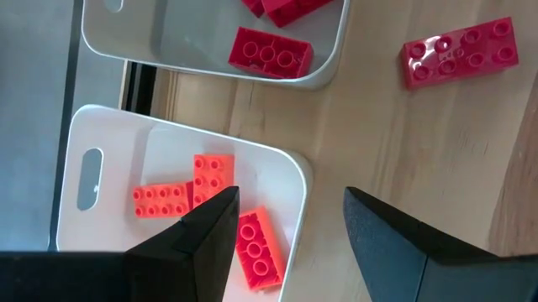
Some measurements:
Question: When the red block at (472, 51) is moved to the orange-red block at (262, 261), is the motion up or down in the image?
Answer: Down

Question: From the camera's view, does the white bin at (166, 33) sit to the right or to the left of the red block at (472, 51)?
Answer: Left

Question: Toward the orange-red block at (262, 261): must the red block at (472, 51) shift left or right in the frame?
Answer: Left

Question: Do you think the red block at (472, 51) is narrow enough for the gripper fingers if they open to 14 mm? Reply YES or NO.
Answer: NO

